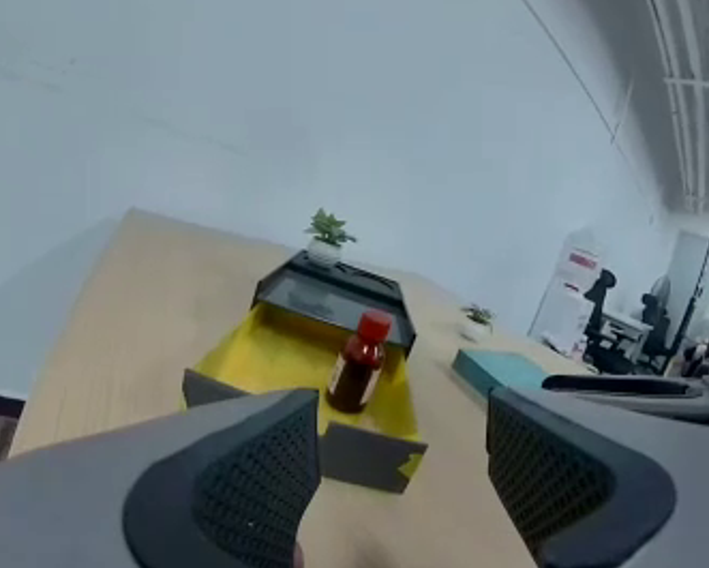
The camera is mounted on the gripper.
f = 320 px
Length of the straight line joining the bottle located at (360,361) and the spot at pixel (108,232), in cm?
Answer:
Just about 81.5cm.
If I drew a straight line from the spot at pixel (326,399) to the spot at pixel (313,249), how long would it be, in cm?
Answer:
Just about 29.1cm.
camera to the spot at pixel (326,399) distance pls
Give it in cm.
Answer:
About 34.8cm.
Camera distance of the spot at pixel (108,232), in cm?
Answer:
Roughly 76.6cm.
